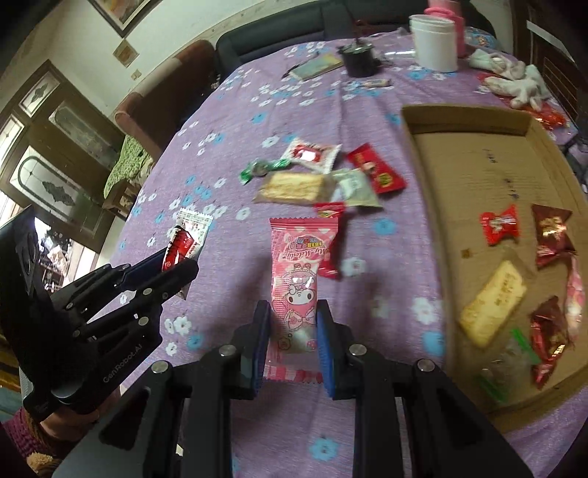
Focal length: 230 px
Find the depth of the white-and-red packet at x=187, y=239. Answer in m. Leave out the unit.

0.170

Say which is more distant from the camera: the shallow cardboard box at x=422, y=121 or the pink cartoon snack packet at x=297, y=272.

shallow cardboard box

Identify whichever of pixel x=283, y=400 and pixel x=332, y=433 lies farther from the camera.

pixel x=283, y=400

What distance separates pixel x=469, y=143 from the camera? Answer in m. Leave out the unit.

0.180

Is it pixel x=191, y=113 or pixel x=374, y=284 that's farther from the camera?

pixel x=191, y=113

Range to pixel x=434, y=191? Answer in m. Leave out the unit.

0.180

